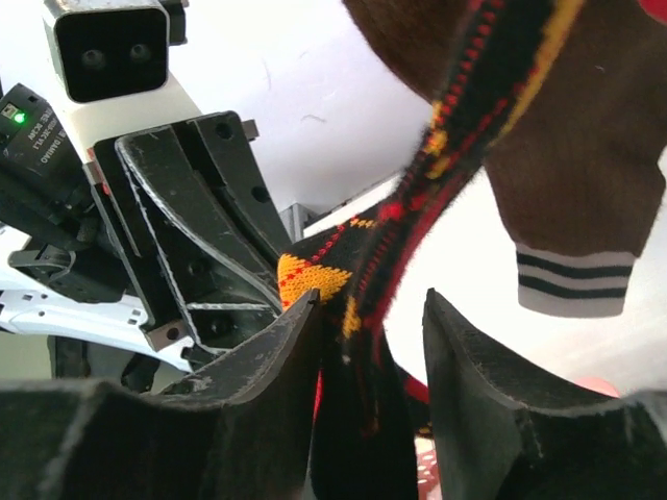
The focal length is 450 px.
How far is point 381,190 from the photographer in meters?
0.685

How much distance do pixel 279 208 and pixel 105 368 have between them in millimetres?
376

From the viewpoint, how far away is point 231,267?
0.182 m

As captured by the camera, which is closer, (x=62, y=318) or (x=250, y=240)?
(x=250, y=240)

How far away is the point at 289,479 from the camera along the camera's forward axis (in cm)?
8.8

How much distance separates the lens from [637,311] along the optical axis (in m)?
0.386

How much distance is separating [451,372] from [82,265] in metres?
0.281

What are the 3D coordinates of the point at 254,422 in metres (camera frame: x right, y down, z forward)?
(-0.011, 0.024, 0.063)

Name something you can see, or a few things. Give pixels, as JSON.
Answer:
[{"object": "argyle sock", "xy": [453, 155]}]

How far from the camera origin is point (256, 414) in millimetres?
65

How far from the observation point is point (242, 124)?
0.725 feet

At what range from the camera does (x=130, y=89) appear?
0.662 feet

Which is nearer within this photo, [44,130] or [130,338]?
[44,130]

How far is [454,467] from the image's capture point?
8.6 centimetres

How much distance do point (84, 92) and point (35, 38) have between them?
0.486 m

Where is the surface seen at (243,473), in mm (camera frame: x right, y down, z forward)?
(-12, 29, 60)

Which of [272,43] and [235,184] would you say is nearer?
[235,184]

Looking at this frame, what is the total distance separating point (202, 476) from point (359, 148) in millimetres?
689
